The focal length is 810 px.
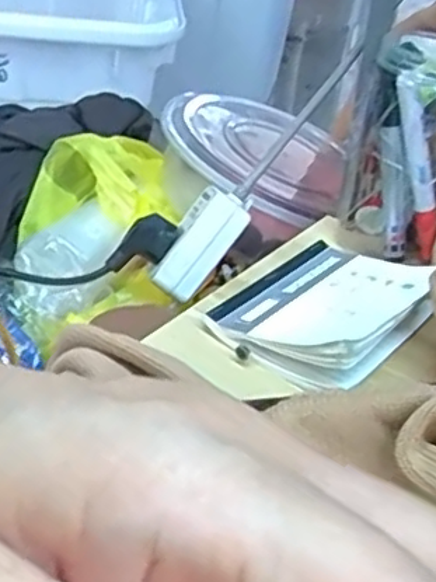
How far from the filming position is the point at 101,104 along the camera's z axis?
875 mm

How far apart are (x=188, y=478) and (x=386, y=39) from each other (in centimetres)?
49.6

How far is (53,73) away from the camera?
3.849 ft

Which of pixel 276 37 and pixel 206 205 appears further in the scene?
pixel 276 37

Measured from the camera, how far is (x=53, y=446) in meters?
0.11

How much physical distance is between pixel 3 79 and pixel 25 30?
81 mm

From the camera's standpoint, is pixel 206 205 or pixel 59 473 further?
pixel 206 205

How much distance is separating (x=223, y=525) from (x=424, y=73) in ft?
1.57

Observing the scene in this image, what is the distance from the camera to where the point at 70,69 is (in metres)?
1.18

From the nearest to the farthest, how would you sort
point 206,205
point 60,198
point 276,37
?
point 206,205, point 60,198, point 276,37

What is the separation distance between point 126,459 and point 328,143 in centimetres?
76.1

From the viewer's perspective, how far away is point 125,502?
4.19 inches

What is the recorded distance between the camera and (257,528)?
105 millimetres

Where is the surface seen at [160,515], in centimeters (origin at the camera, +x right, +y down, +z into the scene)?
(-0.8, 3.0, 10.5)

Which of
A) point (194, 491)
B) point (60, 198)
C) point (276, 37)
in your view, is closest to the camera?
point (194, 491)

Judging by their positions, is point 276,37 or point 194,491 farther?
point 276,37

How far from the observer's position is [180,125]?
2.359 feet

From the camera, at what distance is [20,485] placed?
0.11 meters

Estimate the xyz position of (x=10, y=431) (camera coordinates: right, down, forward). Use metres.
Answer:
(-0.029, 0.020, 0.113)

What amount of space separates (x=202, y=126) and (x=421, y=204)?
0.856 ft

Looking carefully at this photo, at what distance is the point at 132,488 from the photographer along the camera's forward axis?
0.11 m

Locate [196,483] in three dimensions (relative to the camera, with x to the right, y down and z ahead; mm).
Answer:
(-3, 26, 108)
